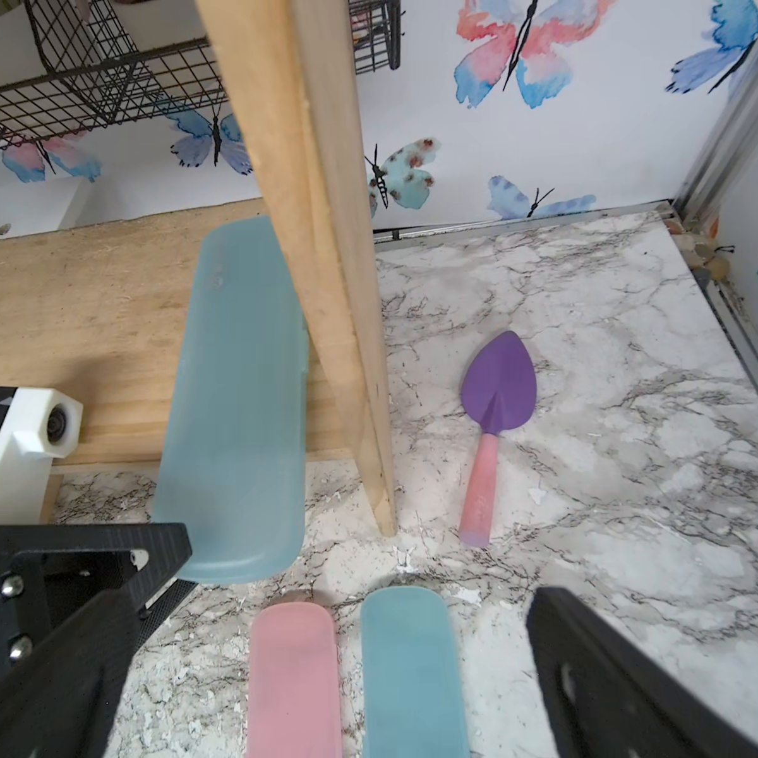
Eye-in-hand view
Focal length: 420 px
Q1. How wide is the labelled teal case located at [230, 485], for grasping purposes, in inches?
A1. 2.9 inches

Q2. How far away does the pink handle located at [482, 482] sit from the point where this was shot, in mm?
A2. 384 millimetres

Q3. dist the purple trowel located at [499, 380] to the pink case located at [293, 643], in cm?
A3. 31.1 centimetres

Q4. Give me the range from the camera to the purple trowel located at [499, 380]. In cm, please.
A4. 44.9 centimetres

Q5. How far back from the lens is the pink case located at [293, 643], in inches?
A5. 14.4 inches

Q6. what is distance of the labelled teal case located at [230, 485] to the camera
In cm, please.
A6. 20.0 centimetres

